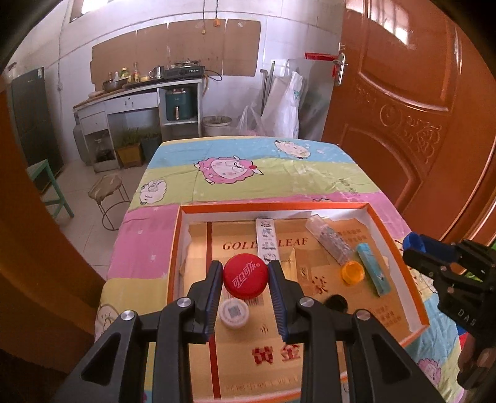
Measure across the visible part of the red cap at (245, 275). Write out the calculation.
Real span: about 3.0 cm
Endpoints: (245, 253), (245, 300)
Span in pixels = 300 - 253 = 47 px
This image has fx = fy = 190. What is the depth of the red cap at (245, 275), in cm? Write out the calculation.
Depth = focal length * real span / span in pixels = 190 * 3.0 / 47 = 12.1 cm
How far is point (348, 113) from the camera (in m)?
0.71
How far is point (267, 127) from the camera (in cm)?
135.6
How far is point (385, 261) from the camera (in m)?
0.23
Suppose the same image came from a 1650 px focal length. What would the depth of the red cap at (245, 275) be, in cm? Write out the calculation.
Depth = focal length * real span / span in pixels = 1650 * 3.0 / 47 = 105.3 cm
